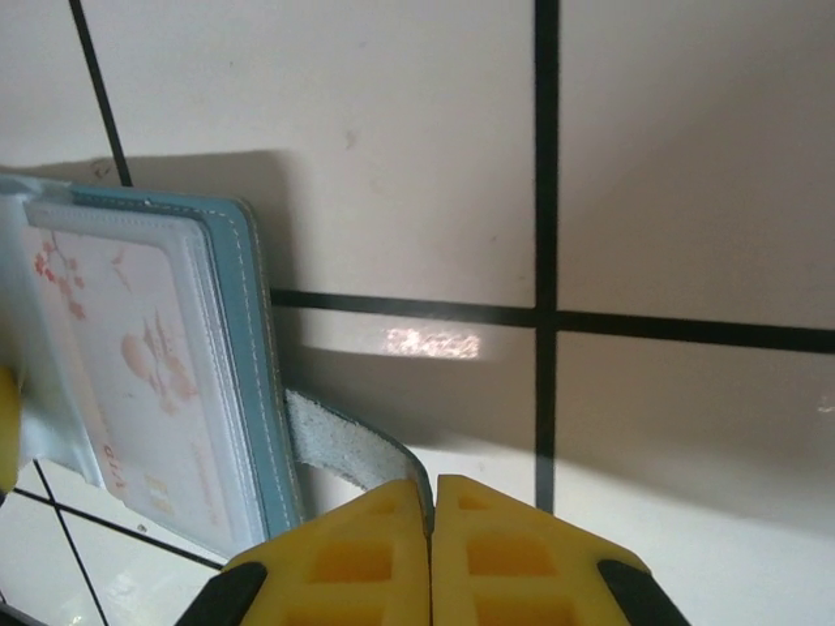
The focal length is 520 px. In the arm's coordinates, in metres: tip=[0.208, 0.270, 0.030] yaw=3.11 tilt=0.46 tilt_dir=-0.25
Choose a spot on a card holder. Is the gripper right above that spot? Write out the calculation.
Card holder: at (137, 320)
Going straight down, the gripper lands at: (466, 450)
Offset right in the image ~ -0.077 m
Offset up in the image ~ 0.024 m
Image right, in the arm's axes = (cos(yaw), sin(yaw)) = (cos(3.11), sin(3.11)) = (-1.000, 0.032)
Image up, in the arm's axes = (-sin(yaw), cos(yaw)) = (-0.032, -1.000)
Move = offset right * image right + offset up * image up = -0.077 * (-1.000, 0.032) + 0.024 * (-0.032, -1.000) = (0.076, -0.026) m
Target = tip + move = (0.208, 0.270) + (0.076, -0.026) = (0.284, 0.244) m
Distance to move = sqrt(0.076**2 + (-0.026)**2) = 0.080 m
Lined up (within 0.02 m)? 0.080 >= 0.02, so no
